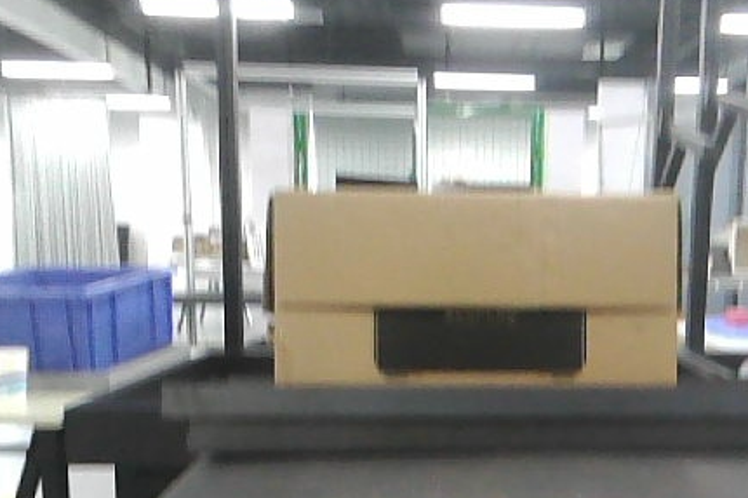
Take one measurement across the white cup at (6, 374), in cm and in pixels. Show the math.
Real size ≈ 9.6 cm
Edges: (6, 347), (6, 408)
Size in pixels = 408 - 347 = 61 px
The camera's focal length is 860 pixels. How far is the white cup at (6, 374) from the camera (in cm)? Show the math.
Depth = focal length × real size / size in pixels = 860 × 9.6 / 61 = 135.3 cm
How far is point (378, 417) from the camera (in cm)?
93.4
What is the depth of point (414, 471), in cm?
88.8
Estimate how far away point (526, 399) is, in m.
0.934
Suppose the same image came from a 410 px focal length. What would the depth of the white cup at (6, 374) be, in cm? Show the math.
Depth = focal length × real size / size in pixels = 410 × 9.6 / 61 = 64.5 cm
